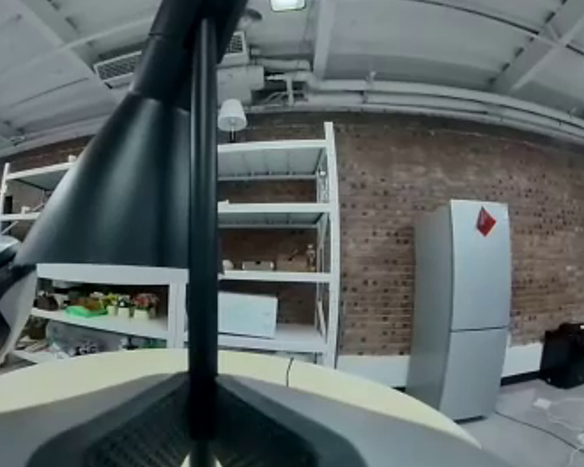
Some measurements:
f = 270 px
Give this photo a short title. Shelves and fridge by a brick wall
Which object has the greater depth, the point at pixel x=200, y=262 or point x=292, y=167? Point x=292, y=167
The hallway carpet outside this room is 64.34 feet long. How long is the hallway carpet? The hallway carpet is 64.34 feet long.
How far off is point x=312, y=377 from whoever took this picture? 68 cm
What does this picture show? A wide-angle view of a room with a brick wall, white shelving and a tall fridge, partly blocked by dark gripper parts in front of the camera.
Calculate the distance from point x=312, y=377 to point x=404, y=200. 204 cm
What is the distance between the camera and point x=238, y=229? 224 cm
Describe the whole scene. White metal shelves holding various items, including small potted plants, stand against a brick wall, with a silver-grey fridge to the right. Pipes and beams run across the pale ceiling. Dark equipment and a pale curved surface fill much of the foreground.
